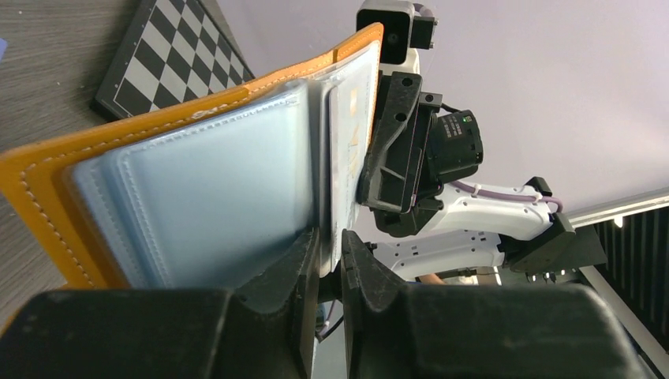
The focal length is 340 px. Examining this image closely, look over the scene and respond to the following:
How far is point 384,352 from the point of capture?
0.048m

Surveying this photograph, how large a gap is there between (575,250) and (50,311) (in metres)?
1.173

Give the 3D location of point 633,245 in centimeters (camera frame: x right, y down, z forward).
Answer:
(293.4, 54.4, 330.3)

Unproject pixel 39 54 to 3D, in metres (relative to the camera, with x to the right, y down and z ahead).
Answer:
(-0.242, -0.111, 0.277)

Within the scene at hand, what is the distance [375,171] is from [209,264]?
0.386ft

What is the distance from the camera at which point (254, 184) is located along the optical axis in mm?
102

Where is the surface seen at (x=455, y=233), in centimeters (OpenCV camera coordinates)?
(19.1, 6.8, 53.6)

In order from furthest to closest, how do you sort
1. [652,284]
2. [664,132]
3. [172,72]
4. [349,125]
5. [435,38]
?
[652,284] → [664,132] → [435,38] → [172,72] → [349,125]

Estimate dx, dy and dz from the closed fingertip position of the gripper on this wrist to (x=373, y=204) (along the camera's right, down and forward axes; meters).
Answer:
(0.027, -0.010, 0.057)

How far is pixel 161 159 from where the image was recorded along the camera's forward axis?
80 millimetres

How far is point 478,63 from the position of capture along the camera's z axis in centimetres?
69.0

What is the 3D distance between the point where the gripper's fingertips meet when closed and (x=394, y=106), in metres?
0.125

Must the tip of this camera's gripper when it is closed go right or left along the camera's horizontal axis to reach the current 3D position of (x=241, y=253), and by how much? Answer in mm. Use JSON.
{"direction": "left", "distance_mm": 26}

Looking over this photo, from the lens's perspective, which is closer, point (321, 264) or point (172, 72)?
point (321, 264)

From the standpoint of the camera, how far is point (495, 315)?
32mm

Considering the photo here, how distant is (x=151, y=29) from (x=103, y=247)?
40.1cm

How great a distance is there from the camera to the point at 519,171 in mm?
801

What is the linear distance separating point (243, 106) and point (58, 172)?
0.045m

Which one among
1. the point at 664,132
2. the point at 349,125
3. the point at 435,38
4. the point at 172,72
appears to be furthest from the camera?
the point at 664,132

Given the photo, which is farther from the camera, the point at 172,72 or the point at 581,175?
the point at 581,175

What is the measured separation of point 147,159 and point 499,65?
0.762m

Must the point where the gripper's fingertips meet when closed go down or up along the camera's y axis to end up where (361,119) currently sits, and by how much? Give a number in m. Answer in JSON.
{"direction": "up", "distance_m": 0.052}

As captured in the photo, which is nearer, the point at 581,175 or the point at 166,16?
the point at 166,16

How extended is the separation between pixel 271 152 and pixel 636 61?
874mm

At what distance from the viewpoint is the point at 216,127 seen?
0.088 meters

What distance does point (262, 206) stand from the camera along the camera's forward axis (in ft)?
0.354

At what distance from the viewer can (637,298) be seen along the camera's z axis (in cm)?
338.1
